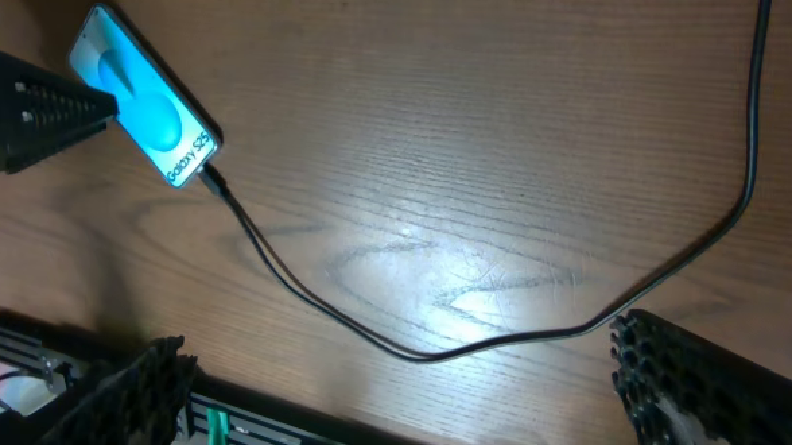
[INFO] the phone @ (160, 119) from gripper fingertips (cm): 32.8
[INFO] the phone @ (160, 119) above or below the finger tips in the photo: above
